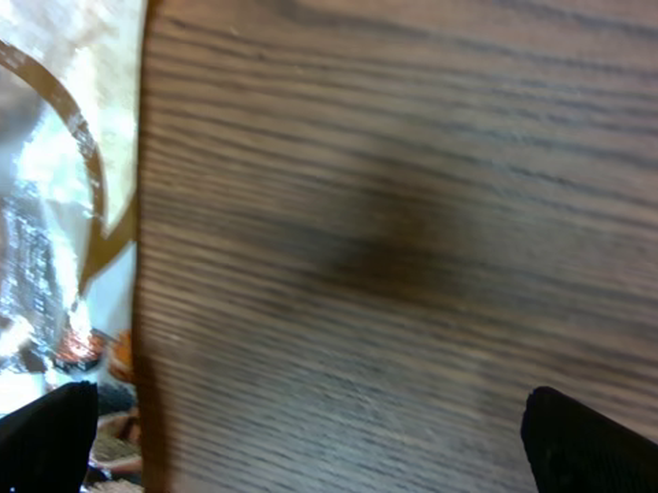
### What is the depth value of pixel (385, 223) (inches)?
From where the picture was taken, pixel (385, 223) is about 5.0 inches away.

### If I drew a straight line from pixel (385, 223) to pixel (185, 163), how long would it be (inches)?
The real-world distance between pixel (385, 223) and pixel (185, 163) is approximately 2.6 inches.

### Tell me the distance from the viewpoint to pixel (59, 28). In inches, please.
The depth of pixel (59, 28) is 4.8 inches.

### How far off is pixel (241, 247) from whoever took this picture (inches)?
From the look of it, pixel (241, 247) is 5.4 inches from the camera.

### How far is pixel (414, 204) from where the picture was taken (inches)?
Pixel (414, 204) has a depth from the camera of 5.0 inches.

### In this picture, how far from the camera is pixel (185, 163) (inches)?
From the look of it, pixel (185, 163) is 5.4 inches from the camera.

